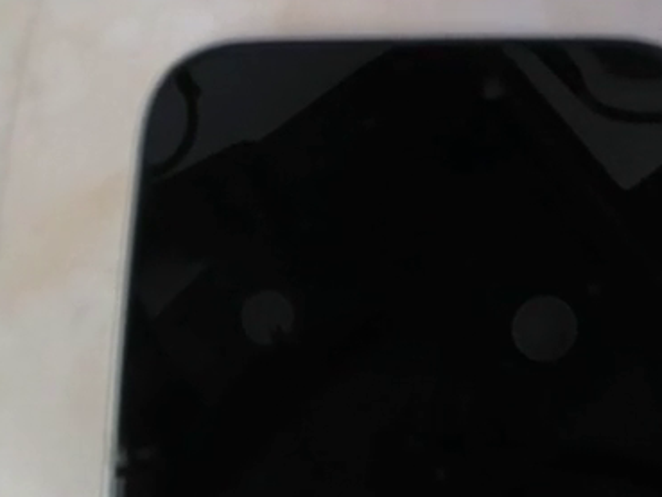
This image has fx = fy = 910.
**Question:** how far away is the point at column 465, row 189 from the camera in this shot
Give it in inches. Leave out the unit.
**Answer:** 4.2

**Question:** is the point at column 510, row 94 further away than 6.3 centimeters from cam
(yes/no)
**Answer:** Yes.

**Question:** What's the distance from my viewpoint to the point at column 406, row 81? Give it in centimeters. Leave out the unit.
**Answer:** 11.2

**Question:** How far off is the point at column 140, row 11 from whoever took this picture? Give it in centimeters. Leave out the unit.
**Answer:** 12.5

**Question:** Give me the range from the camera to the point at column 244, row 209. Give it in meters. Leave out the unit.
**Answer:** 0.111

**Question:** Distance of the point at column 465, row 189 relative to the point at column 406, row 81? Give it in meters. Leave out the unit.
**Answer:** 0.016

